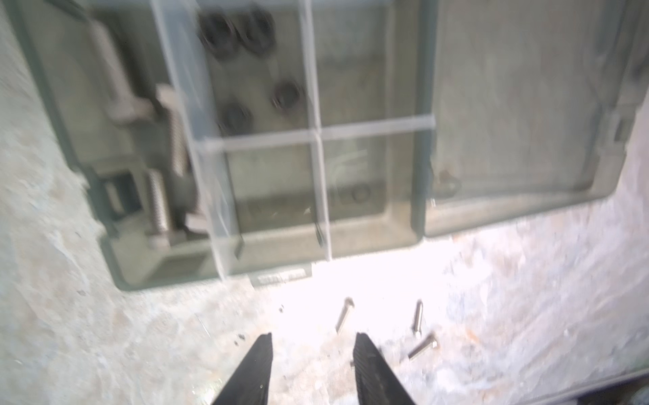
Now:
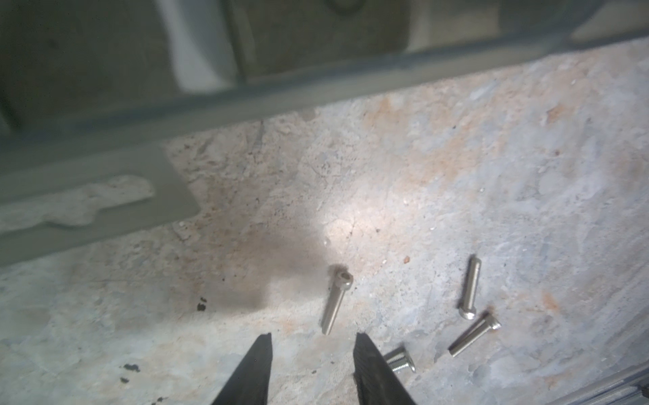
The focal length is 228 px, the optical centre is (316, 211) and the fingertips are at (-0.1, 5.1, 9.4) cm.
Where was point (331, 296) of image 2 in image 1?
[342, 313]
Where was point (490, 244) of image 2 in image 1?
[429, 295]
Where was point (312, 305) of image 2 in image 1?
[333, 317]
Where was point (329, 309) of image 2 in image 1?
[340, 320]
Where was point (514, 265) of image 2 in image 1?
[444, 309]
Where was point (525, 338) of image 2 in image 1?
[458, 356]
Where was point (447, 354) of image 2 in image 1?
[407, 358]
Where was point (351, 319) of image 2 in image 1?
[352, 329]
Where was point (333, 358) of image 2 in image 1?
[340, 350]
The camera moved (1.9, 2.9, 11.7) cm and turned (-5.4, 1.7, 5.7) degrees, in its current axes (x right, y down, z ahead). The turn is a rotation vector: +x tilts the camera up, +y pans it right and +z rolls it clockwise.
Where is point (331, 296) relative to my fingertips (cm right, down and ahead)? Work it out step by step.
In image 1: (342, 313)
Lens distortion: small, but non-square pixels can throw off triangulation
Depth by eye ≈ 11.3 cm
Right of the camera ≈ 0.7 cm
Down from the camera ≈ 3.9 cm
From the fingertips = (right, down, depth) - fingertips = (0.7, 3.9, 11.3) - (-0.1, 5.1, 9.4) = (0.8, -1.2, 1.9) cm
Between the fingers? no
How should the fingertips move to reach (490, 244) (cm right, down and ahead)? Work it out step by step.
In image 1: (429, 295)
Lens distortion: small
Corrected for the turn = (429, 295) rotated by (5.4, -1.7, -5.7) degrees = (424, 260)
Shift in x = 424 - 490 = -66 px
Pixels from centre = 424 - 316 = 108 px
Depth = (focal length * move right - pixels from centre * move ahead) / shift = (228 * 1.9 - 108 * 11.7) / (-66) = (433.2 - 1263.6) / (-66) = -830.4 / (-66) = 12.6 cm
Right of the camera = (x - centre x) * depth / focal length = (490 - 316) * 12.6 / 228 = 9.6 cm
Down from the camera = (y - centre y) * depth / focal length = (244 - 211) * 12.6 / 228 = 1.8 cm
From the fingertips = (right, down, depth) - fingertips = (9.6, 1.8, 12.6) - (-0.1, 5.1, 9.4) = (9.7, -3.3, 3.2) cm
Between the fingers? no
